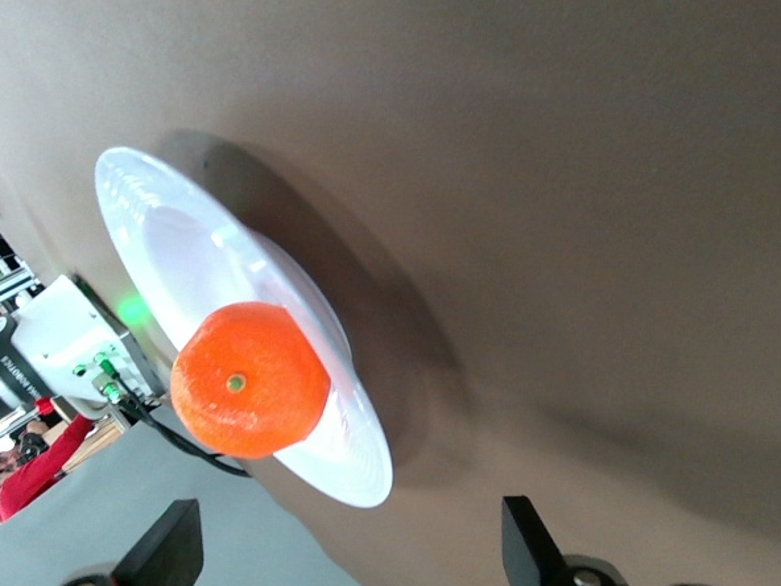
[request] how far is the orange off the gripper line vertically in the hand cam
Use inches. Round it.
[reply] up: 1
[request] how far till the fingertips are even with the orange
Use inches. Round it. Just the number.
[reply] 2
[request] left or right of the gripper, the orange?
[reply] left
